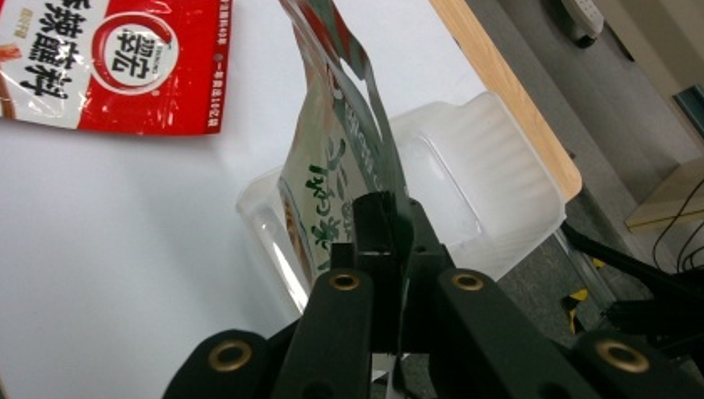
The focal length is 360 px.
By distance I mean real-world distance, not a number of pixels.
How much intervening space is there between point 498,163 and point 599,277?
119.8cm

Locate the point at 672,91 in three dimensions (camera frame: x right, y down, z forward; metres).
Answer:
(0.985, -0.332, 1.112)

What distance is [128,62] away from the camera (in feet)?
0.958

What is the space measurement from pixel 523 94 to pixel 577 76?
1.360 meters

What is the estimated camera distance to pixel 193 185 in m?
0.285

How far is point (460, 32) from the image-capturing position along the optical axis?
0.483m

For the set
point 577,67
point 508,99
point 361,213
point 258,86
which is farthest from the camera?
point 577,67

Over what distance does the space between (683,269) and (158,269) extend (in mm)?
1750

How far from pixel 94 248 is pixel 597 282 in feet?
4.727

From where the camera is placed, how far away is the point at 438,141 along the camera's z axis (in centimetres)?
37.5

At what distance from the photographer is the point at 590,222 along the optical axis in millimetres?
1326

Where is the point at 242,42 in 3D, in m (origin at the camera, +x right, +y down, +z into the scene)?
(-0.103, -0.147, 0.340)

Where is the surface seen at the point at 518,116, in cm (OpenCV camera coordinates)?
(21.8, -10.8, 47.4)

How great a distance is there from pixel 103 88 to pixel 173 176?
0.087 meters

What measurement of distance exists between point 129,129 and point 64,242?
91 mm

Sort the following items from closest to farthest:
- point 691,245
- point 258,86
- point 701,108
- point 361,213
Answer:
point 361,213 < point 258,86 < point 701,108 < point 691,245

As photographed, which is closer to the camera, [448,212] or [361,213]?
[361,213]

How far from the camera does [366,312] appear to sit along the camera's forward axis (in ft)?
0.207

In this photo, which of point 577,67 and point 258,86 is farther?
point 577,67

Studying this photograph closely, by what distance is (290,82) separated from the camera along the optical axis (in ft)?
1.134

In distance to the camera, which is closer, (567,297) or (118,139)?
(118,139)

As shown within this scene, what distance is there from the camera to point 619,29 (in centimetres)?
115.4

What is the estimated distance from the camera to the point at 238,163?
30.4cm
